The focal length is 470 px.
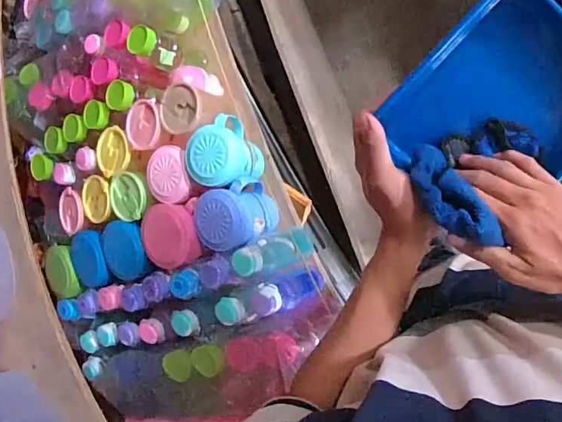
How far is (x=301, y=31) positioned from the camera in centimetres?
148.1

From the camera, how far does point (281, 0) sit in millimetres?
1444

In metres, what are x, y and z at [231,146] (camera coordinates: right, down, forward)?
(-0.086, -0.106, 0.803)

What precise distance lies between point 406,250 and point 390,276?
31mm

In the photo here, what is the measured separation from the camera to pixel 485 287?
46.3cm

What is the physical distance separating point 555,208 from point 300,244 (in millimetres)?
540

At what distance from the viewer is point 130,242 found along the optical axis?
86.3cm

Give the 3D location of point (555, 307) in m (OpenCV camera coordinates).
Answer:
(0.245, 0.102, 0.380)

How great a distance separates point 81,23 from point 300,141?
81.3cm

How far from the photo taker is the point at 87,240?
919mm

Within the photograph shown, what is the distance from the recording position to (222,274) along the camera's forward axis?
767mm

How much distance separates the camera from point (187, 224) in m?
0.82

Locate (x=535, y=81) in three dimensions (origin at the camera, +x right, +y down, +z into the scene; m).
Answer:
(0.239, -0.119, 0.383)

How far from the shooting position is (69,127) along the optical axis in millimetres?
886

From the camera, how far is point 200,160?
0.79 meters
